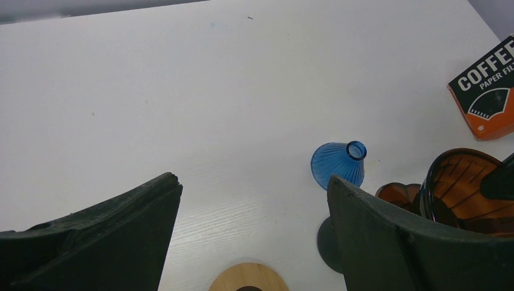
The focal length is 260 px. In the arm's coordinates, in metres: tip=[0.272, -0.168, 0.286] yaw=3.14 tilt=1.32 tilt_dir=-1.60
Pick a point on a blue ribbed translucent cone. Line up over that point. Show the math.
Blue ribbed translucent cone: at (337, 157)
Spot straight below the gripper: (242, 235)
Gap right in the image ~ 0.142 m
Gap up in the image ~ 0.108 m
Image right, in the arm's axes = (cos(yaw), sin(yaw)) = (cos(3.14), sin(3.14)) = (-1.000, 0.002)
Image up, in the arm's axes = (-sin(yaw), cos(yaw)) = (-0.002, -1.000)
Move = gap right * image right + gap up * image up = 0.142 * (-1.000, 0.002) + 0.108 * (-0.002, -1.000) = (-0.142, -0.108) m
Target = tip + move = (0.272, -0.168) + (-0.142, -0.108) = (0.130, -0.276) m
Distance to move = sqrt((-0.142)**2 + (-0.108)**2) = 0.178 m
Lined up to begin with (within 0.02 m)? 0.178 >= 0.02, so no
